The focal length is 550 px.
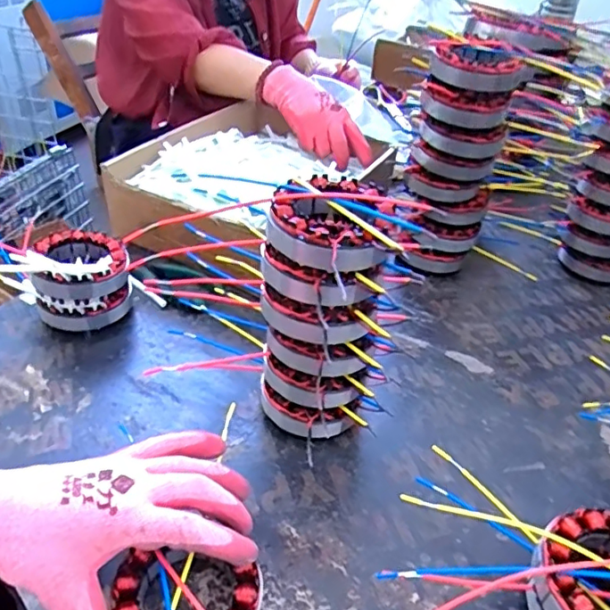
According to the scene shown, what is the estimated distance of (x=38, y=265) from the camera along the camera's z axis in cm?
47.8

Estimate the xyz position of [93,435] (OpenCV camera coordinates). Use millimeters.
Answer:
(-171, 105, 446)

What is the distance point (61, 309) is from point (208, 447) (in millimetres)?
224

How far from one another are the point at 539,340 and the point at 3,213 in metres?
1.18

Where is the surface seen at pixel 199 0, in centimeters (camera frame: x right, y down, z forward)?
(-17.3, -50.0, 91.2)

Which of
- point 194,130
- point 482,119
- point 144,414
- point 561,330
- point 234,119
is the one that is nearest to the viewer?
point 144,414

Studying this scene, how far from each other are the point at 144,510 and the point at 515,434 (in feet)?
1.06

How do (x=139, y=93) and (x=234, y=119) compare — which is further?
(x=139, y=93)

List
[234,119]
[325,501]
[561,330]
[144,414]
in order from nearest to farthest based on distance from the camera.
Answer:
[325,501] → [144,414] → [561,330] → [234,119]

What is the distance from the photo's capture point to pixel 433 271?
2.191 feet

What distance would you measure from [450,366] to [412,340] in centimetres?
4.8

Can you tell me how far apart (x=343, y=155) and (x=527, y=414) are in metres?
0.40

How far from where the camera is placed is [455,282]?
26.43 inches

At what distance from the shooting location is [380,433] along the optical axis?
0.47 metres

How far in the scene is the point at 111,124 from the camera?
1.12 metres

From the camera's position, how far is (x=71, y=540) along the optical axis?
0.30m

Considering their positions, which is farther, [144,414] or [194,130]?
[194,130]

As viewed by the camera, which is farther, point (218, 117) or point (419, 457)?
point (218, 117)

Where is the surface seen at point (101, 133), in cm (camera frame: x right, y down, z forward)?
(-42.0, -35.4, 114.4)

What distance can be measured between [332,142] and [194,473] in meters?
0.50

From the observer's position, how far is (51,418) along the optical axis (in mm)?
449

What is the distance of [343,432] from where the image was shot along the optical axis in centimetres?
46.2

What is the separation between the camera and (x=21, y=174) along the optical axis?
121.6 cm
